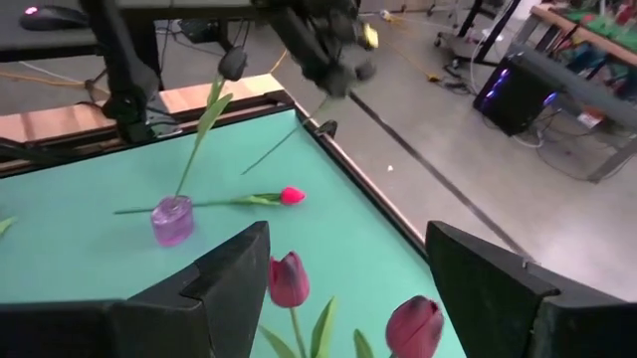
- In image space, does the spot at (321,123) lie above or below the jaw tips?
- The spot at (321,123) appears above the jaw tips in the frame.
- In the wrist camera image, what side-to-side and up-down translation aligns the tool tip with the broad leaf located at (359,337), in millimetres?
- 16mm right and 142mm down should do it.
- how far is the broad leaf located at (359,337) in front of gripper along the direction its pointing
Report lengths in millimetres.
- 90mm more.
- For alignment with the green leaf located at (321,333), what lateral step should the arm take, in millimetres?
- That's 13mm left.
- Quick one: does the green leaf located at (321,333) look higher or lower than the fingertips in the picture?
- In the picture, the green leaf located at (321,333) appears lower than the fingertips.
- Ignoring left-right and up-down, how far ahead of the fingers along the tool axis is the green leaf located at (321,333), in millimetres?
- Looks like 118mm.
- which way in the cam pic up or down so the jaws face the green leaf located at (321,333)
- Go down.
